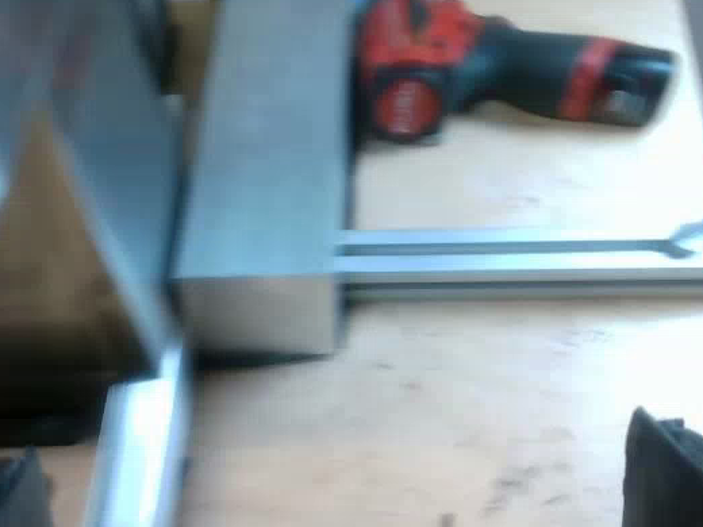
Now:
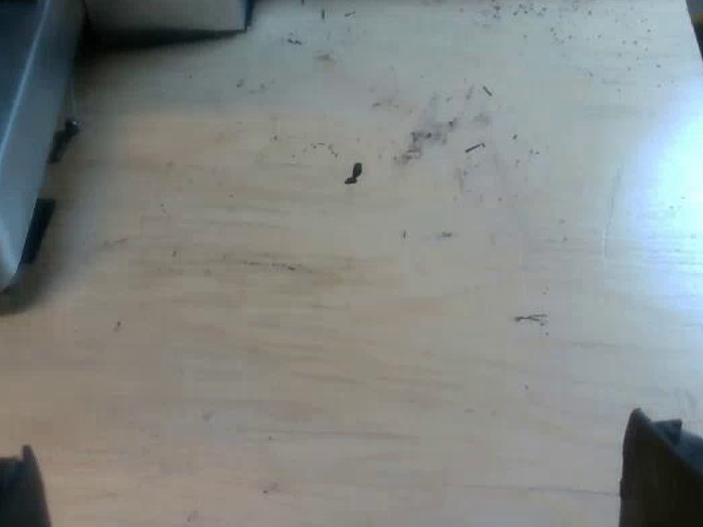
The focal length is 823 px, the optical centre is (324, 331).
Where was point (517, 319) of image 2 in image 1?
out of view
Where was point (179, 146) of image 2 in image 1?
[282, 486]
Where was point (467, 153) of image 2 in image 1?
[551, 512]
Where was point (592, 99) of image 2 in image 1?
hidden
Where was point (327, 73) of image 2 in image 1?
[416, 405]
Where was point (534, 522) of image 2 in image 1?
out of view
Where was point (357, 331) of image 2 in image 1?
out of view
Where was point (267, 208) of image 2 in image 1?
out of view
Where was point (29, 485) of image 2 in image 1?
on the gripper
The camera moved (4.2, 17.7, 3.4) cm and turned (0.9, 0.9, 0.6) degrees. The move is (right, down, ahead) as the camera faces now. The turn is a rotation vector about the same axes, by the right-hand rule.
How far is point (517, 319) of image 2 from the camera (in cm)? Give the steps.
In image 1: out of view, so can't triangulate
Estimated depth ≈ 32.8 cm
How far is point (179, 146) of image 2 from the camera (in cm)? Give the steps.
In image 1: (282, 486)
Lens distortion: small
Without the rotation = (282, 486) rotated by (-0.9, -0.9, -0.6) degrees = (271, 500)
Shift in y = 500 - 146 = 354 px
Pixels from centre = 500 - 331 = 169 px
Depth = (focal length × move down - pixels from centre × move ahead) / shift = (823 × 17.7 - 169 × 3.4) / 354 = (14567.1 - 574.6) / 354 = 13992.5 / 354 = 39.5 cm
